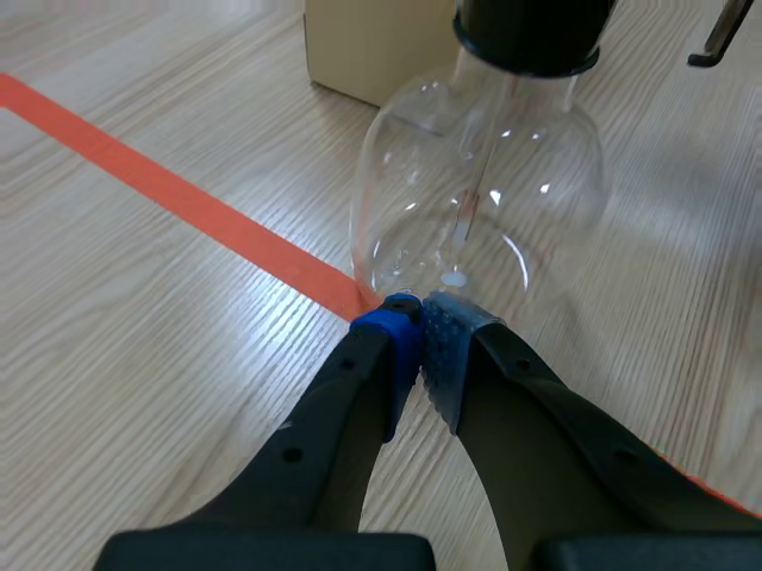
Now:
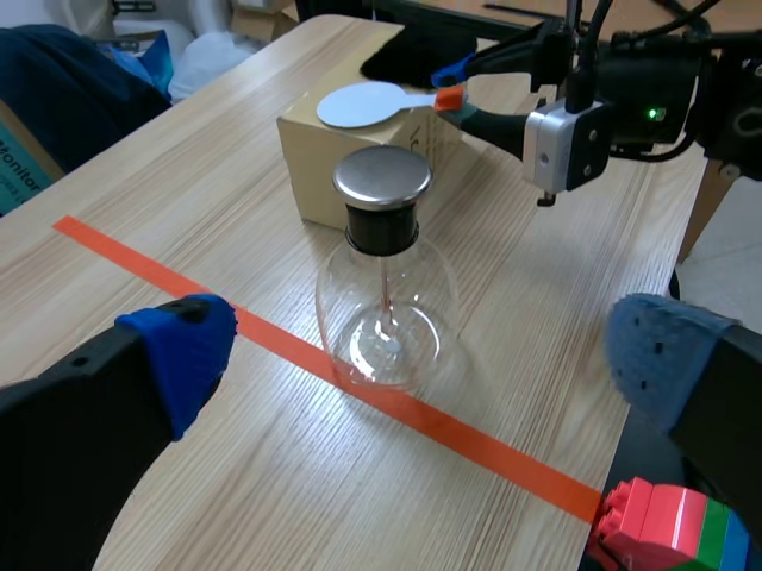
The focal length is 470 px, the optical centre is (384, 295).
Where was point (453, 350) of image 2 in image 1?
[548, 295]
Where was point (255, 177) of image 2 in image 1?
[244, 21]
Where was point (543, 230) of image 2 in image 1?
[659, 137]
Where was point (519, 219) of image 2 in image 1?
[625, 119]
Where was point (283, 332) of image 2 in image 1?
[281, 240]
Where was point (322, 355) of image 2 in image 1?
[342, 280]
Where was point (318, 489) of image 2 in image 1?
hidden
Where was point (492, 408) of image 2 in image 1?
[611, 387]
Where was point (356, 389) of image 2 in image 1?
hidden
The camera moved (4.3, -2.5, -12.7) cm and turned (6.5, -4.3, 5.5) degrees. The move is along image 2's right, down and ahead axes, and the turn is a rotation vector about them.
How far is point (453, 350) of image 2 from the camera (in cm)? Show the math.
Match in image 1: (548, 295)
Lens distortion: small
With the camera's turn undone = (548, 295) rotated by (-6.5, 4.3, -5.5) degrees = (591, 331)
Disparity in x = 591 - 453 = 138 px
Pixels from centre = 591 - 384 = 207 px
Depth = (focal length × move right - pixels from centre × move ahead) / disparity = (470 × 4.3 - 207 × (-12.7)) / 138 = (2021 - (-2628.9)) / 138 = 4649.9 / 138 = 33.7 cm
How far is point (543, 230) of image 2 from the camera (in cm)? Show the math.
Match in image 1: (659, 137)
Lens distortion: small
With the camera's turn undone = (659, 137) rotated by (-6.5, 4.3, -5.5) degrees = (683, 161)
Disparity in x = 683 - 543 = 140 px
Pixels from centre = 683 - 384 = 299 px
Depth = (focal length × move right - pixels from centre × move ahead) / disparity = (470 × 4.3 - 299 × (-12.7)) / 140 = (2021 - (-3797.3)) / 140 = 5818.3 / 140 = 41.6 cm
